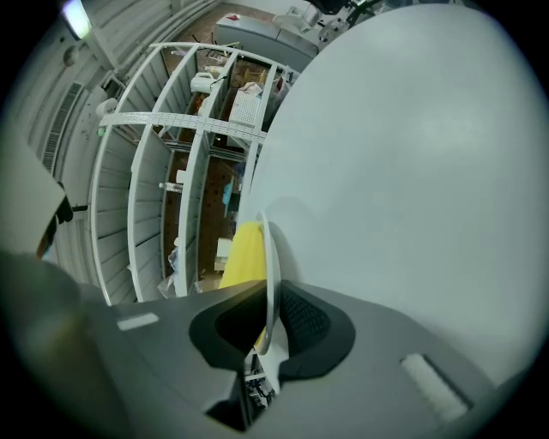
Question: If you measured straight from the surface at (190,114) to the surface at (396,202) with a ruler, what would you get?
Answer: approximately 1.95 m

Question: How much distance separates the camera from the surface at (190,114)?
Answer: approximately 1.12 m

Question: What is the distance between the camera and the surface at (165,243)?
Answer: approximately 1.24 m

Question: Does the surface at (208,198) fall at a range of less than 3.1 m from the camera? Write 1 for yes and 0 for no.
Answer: 1

